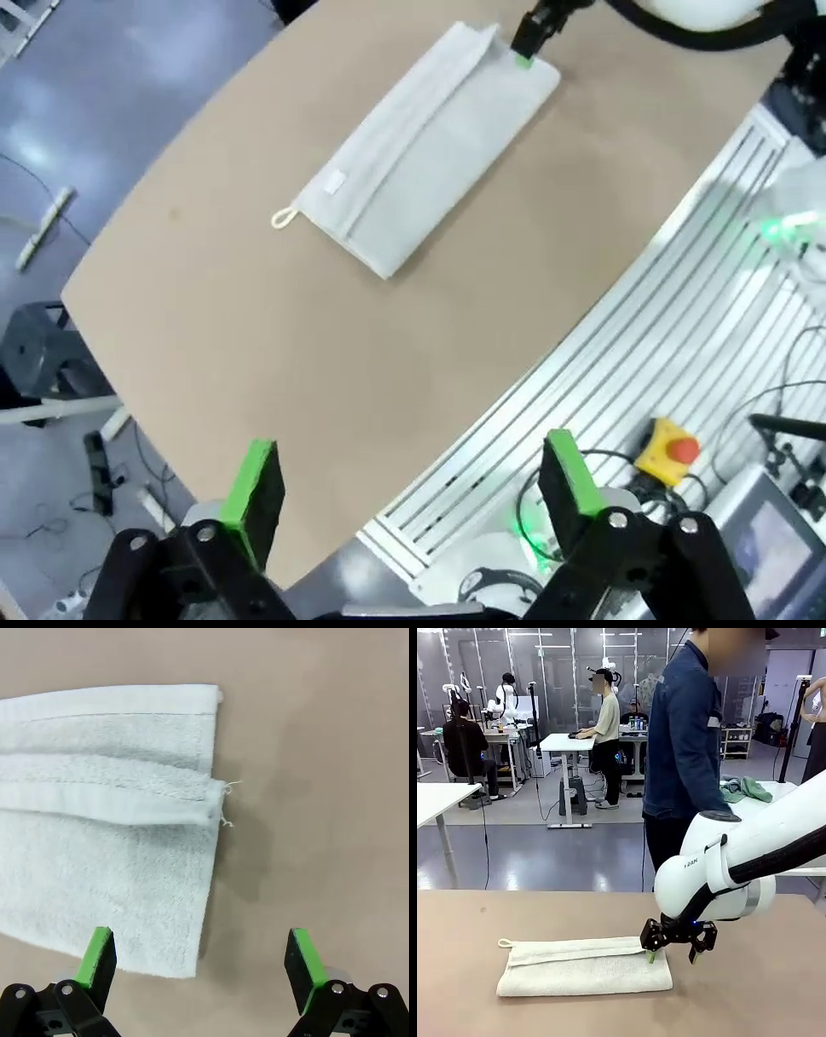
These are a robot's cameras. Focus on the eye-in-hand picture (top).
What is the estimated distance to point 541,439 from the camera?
66.7cm

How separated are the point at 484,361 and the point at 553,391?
182mm

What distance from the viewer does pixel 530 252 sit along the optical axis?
0.549 meters

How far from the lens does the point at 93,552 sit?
1558 mm

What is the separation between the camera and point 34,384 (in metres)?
1.189

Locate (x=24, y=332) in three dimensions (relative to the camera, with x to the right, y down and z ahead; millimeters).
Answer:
(-1312, 41, 1204)

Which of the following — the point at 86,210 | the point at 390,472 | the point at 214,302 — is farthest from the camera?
the point at 86,210

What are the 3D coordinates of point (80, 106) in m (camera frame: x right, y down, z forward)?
(-1.618, -1.045, 1.711)

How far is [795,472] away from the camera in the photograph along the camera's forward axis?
1.967 ft

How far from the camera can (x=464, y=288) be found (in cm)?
55.6

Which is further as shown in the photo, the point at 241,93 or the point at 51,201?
the point at 51,201

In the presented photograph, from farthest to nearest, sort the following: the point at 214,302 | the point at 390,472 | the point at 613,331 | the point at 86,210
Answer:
1. the point at 86,210
2. the point at 613,331
3. the point at 214,302
4. the point at 390,472

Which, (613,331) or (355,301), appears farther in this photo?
(613,331)

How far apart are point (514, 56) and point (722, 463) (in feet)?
2.313

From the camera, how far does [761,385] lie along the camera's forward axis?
625mm

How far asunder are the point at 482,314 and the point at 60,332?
144.8 cm

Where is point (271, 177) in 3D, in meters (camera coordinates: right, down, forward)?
(-0.189, -0.193, 0.594)

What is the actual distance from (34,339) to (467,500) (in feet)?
4.737

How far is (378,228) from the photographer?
0.572 metres

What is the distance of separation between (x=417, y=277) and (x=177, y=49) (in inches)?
74.42

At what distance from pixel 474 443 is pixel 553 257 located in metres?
0.301

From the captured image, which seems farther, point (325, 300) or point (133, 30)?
point (133, 30)

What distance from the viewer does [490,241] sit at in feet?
1.821
